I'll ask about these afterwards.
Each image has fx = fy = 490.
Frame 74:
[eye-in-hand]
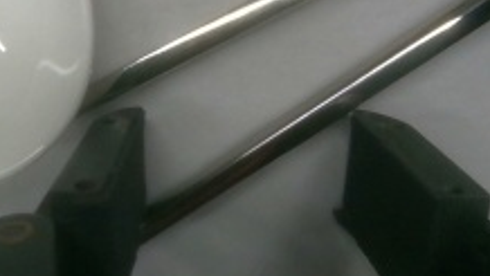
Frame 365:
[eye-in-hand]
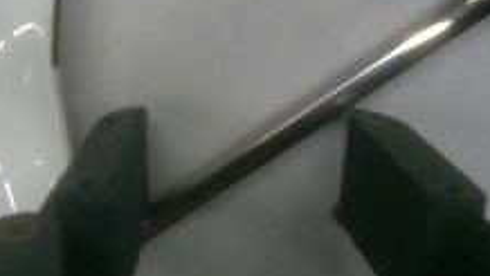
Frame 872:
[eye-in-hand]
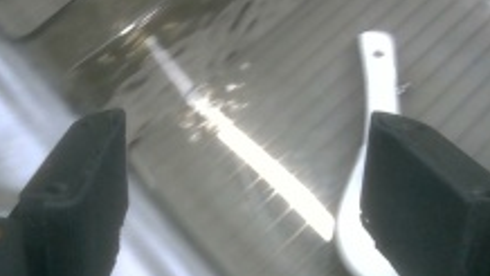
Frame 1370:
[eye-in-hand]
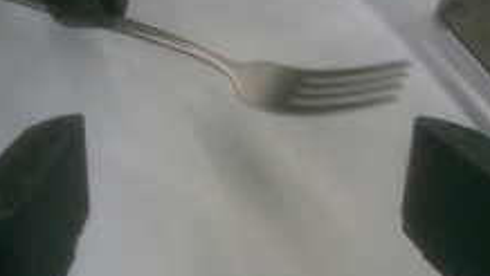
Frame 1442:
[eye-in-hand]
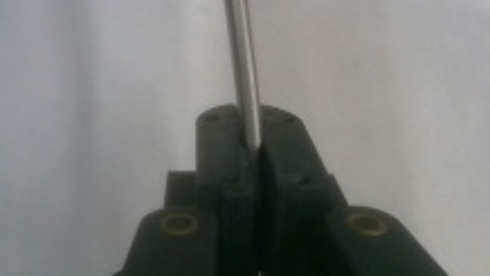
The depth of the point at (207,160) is 8.1cm.
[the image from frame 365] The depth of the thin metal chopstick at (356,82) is 11.0cm.
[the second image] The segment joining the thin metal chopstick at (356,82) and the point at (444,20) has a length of 2.3cm.
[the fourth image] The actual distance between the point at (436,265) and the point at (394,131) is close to 13.9cm.
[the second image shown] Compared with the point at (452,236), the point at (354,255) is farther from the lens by 4.7cm.
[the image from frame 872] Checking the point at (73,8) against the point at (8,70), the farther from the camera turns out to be the point at (8,70).
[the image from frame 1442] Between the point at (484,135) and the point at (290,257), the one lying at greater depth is the point at (484,135).
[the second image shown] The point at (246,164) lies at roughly 11.1cm from the camera.
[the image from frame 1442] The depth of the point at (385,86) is 17.6cm.
